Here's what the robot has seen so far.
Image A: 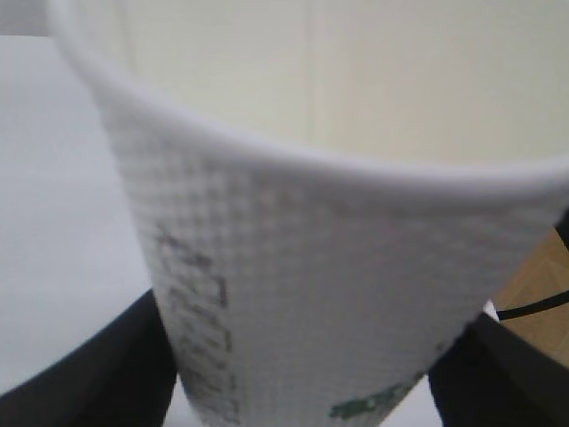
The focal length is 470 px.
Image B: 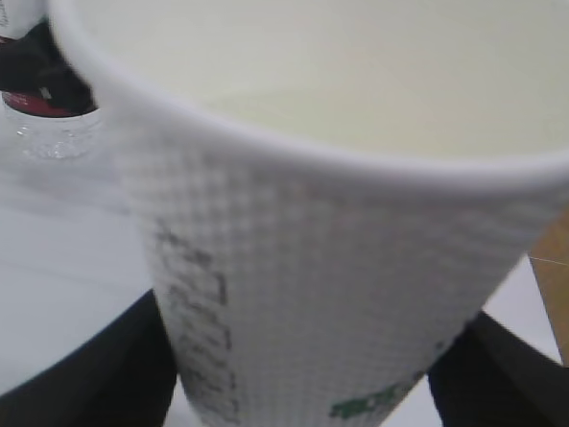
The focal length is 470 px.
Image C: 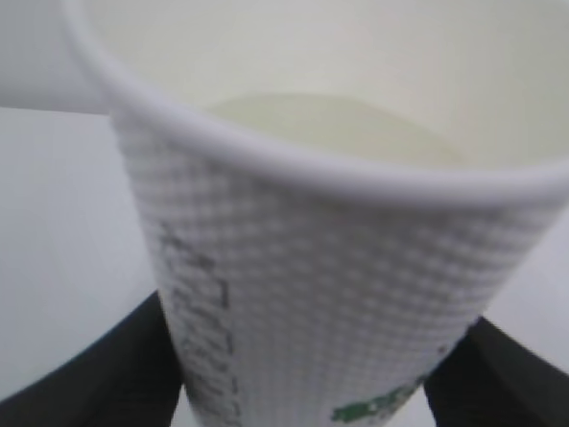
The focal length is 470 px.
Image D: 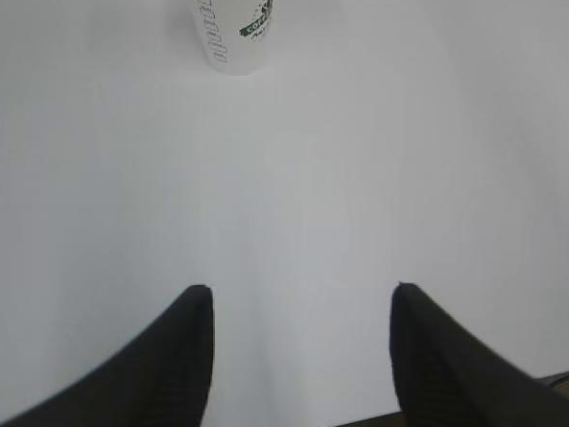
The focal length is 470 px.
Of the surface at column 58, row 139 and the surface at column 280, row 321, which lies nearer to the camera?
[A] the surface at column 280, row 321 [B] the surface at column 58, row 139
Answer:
[A]
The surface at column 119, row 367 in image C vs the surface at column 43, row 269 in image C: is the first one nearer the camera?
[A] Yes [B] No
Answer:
[A]
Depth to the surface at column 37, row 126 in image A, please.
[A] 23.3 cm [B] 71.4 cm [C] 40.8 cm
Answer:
[C]
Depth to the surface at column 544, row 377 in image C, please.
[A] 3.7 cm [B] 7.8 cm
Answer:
[B]
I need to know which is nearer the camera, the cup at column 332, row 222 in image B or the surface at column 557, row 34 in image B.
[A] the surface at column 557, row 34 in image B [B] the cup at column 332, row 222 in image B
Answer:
[B]
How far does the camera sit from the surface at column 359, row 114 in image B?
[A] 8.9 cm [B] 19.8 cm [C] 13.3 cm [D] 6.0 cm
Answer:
[C]
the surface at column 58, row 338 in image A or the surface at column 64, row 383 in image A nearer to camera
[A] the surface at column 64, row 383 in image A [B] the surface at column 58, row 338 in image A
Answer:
[A]
